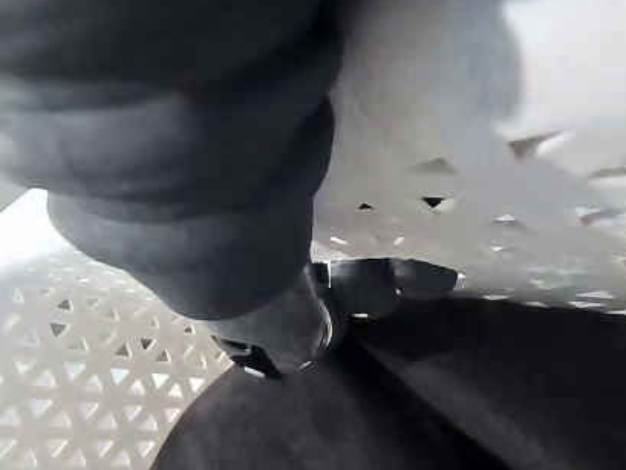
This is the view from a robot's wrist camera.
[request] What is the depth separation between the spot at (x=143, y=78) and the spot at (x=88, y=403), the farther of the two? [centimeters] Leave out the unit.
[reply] 13
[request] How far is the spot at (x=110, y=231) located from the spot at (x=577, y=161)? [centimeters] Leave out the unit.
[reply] 7
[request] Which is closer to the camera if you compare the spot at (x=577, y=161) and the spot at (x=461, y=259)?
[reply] spot at (x=577, y=161)
